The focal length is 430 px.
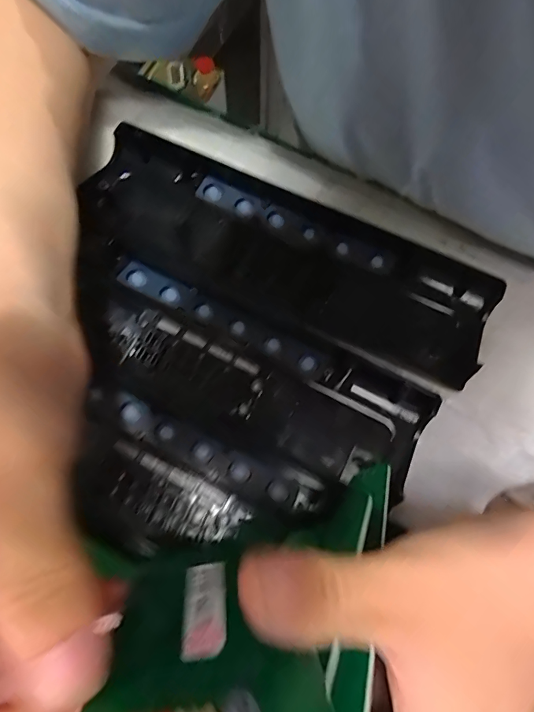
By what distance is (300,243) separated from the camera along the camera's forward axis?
0.858 feet

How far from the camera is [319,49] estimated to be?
0.715 ft

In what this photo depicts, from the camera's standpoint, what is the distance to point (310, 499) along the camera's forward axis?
0.698 ft

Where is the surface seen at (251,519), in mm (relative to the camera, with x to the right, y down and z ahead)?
(-8, 79, 210)

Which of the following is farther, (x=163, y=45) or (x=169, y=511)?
(x=163, y=45)

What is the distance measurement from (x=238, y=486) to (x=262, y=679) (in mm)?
119

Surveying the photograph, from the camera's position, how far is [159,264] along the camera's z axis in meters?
0.25

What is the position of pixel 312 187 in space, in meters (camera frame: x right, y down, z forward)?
(0.030, -0.110, 0.282)

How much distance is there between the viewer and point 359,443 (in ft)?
0.76

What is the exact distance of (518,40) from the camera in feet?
0.57

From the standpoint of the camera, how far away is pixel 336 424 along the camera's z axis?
234 millimetres

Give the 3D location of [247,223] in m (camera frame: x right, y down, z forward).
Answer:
(-0.012, -0.081, 0.265)

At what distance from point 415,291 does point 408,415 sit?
0.240 ft

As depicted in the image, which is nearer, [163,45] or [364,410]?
[364,410]

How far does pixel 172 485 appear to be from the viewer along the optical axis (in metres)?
0.22

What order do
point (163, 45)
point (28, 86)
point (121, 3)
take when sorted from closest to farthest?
point (28, 86), point (121, 3), point (163, 45)

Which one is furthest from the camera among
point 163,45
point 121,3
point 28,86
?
point 163,45

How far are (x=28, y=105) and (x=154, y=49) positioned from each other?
0.382ft

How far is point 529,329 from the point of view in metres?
0.25

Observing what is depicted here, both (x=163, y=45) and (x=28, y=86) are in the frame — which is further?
(x=163, y=45)

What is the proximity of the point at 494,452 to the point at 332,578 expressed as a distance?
0.16 metres

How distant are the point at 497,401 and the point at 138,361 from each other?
0.649ft

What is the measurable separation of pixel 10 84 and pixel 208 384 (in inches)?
6.53
